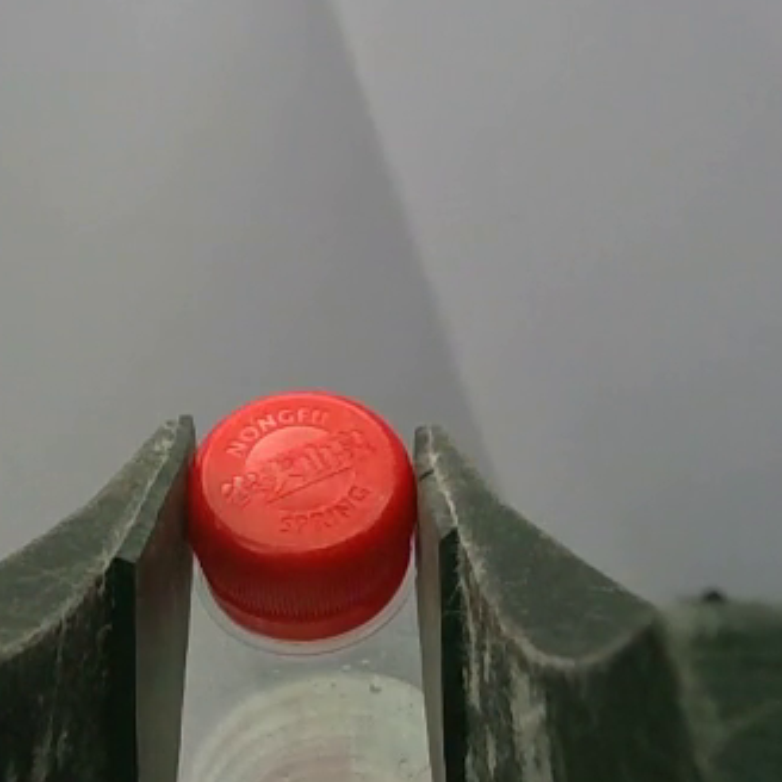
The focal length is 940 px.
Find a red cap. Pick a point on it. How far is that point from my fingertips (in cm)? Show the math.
Where the fingertips would meet: at (316, 449), depth ~ 14.9 cm
Red cap: at (301, 516), depth ~ 11.6 cm
Forward = object depth - fingertip depth = 11.6 - 14.9 = -3.3 cm
Right of the fingertips ~ -0.1 cm
Down from the fingertips ~ 0.4 cm
Total distance = sqrt(forward**2 + right**2 + down**2) = sqrt((-3.3)**2 + (-0.1)**2 + 0.4**2) = 3.3 cm
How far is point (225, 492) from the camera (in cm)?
11.9
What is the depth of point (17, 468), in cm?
54.2
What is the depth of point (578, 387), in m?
0.563
